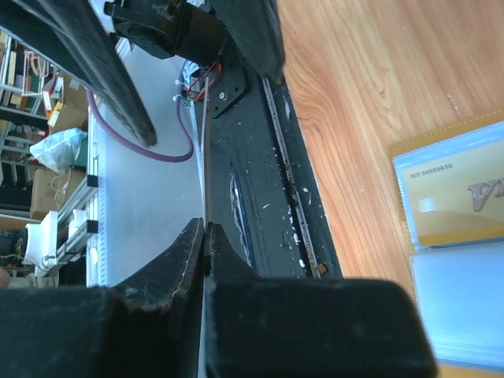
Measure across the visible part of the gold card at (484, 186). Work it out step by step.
Real size ≈ 5.4 cm
Opposite edges: (477, 146), (494, 237)
Size in pixels = √((494 - 477)² + (237 - 146)²) = 93 px
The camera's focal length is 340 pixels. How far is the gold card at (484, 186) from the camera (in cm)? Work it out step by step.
Depth = focal length × real size / size in pixels = 340 × 5.4 / 93 = 19.7 cm
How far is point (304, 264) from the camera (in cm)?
30.1
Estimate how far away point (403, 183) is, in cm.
23.2
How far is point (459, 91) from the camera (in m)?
0.221
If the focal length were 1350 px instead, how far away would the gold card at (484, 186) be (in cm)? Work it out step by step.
Depth = focal length × real size / size in pixels = 1350 × 5.4 / 93 = 78.4 cm
